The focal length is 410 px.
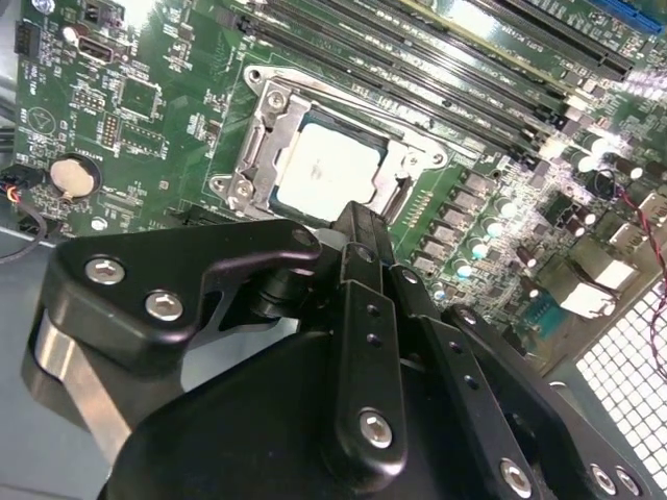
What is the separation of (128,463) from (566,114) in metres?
0.209

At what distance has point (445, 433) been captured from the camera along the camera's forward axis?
7.7 centimetres

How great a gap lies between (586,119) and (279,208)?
156mm

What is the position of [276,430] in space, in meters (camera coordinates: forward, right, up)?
(0.064, -0.009, -0.029)

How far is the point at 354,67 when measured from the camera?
181 mm

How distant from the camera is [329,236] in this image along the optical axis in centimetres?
13.3

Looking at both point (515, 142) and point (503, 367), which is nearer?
point (503, 367)

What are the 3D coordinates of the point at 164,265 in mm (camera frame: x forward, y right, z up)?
(78, -32, -3)

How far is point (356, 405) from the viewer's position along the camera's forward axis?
6.5 cm

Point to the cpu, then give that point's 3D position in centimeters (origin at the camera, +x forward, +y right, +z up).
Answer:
(326, 173), at (20.0, -0.3, 3.6)

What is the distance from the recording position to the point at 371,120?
193 millimetres

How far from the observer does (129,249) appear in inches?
3.02

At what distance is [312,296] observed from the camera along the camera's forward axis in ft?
0.372

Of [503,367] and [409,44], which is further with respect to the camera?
[409,44]

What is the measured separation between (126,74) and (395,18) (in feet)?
0.397

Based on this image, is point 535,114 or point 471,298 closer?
point 535,114

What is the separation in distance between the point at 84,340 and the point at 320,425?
4.1 cm

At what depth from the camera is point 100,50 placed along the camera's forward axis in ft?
0.545
